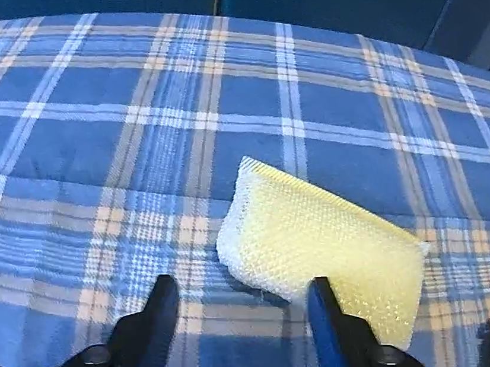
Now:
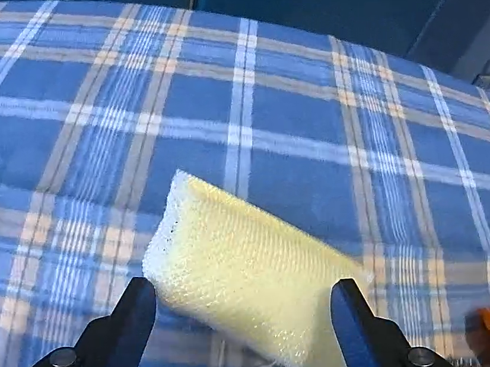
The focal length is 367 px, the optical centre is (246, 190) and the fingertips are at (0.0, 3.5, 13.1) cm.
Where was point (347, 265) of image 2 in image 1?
[405, 236]
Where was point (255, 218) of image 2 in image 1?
[319, 197]
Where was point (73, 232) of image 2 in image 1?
[147, 222]
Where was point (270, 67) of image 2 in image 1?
[310, 66]
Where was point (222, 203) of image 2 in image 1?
[288, 185]
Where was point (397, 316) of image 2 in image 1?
[451, 282]
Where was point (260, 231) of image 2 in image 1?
[325, 209]
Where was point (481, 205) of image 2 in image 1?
out of view
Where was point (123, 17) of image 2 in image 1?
[164, 26]
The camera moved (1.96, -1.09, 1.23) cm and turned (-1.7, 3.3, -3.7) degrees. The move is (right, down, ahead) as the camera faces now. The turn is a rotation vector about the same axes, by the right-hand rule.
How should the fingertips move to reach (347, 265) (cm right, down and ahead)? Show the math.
Same point in image 1: (405, 236)
Lens distortion: large, but it mostly cancels out here
Without the rotation = (405, 236) rotated by (1.7, -3.3, 3.7) degrees = (377, 233)
Parallax in y = 233 - 265 = -32 px
Pixels from centre = 233 - 190 = 43 px
Depth = (focal length · move down - pixels from centre · move ahead) / parallax = (367 · (-1.09) - 43 · 1.23) / (-32) = (-400.03 - 52.89) / (-32) = -452.92 / (-32) = 14.2 cm
Right of the camera ≈ 4.1 cm
Down from the camera ≈ 3.0 cm
Offset = (right, down, depth) - fingertips = (4.1, 3.0, 14.2) - (0.0, 3.5, 13.1) = (4.1, -0.5, 1.1) cm
Would closing now pinch that exact spot? maybe
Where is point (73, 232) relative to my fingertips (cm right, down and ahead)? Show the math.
Same point in image 1: (147, 222)
Lens distortion: too large to triangulate
Depth by eye ≈ 14.1 cm
Right of the camera ≈ -7.2 cm
Down from the camera ≈ 1.8 cm
Offset = (right, down, depth) - fingertips = (-7.2, 1.8, 14.1) - (0.0, 3.5, 13.1) = (-7.2, -1.7, 1.0) cm
Would closing now pinch that exact spot? no
